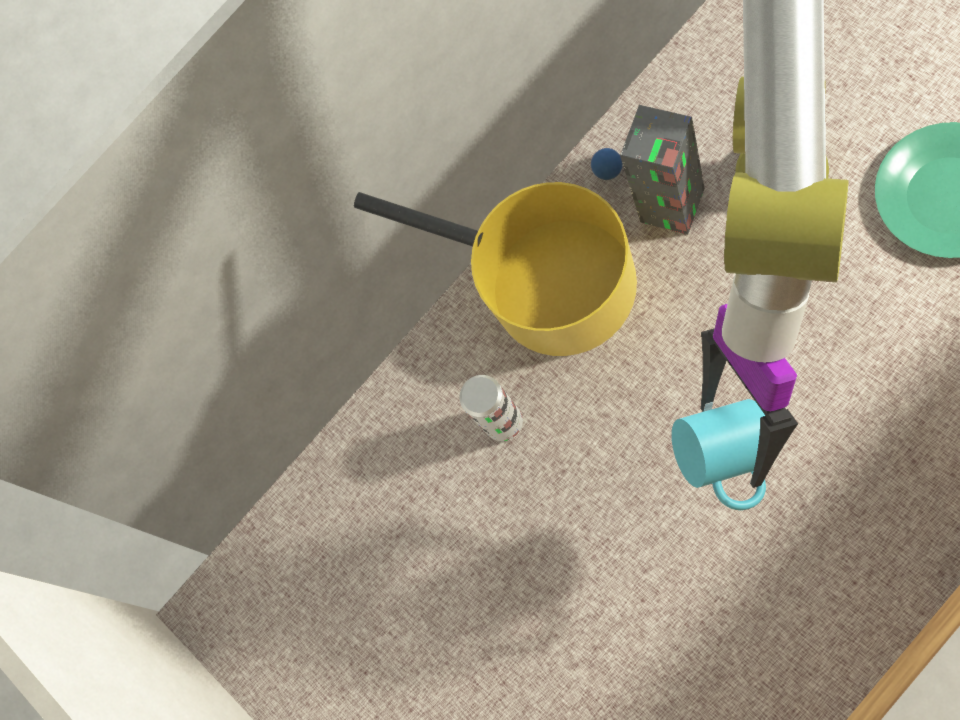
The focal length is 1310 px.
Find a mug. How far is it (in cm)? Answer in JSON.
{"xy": [719, 448], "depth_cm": 136.2}
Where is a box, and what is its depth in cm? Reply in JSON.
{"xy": [663, 168], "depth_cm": 155.5}
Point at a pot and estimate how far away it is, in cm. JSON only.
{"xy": [543, 264], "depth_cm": 176.7}
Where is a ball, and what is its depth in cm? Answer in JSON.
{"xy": [606, 164], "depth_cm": 174.8}
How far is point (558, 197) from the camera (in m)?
1.711
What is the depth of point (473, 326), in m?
1.768
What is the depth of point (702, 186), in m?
1.731
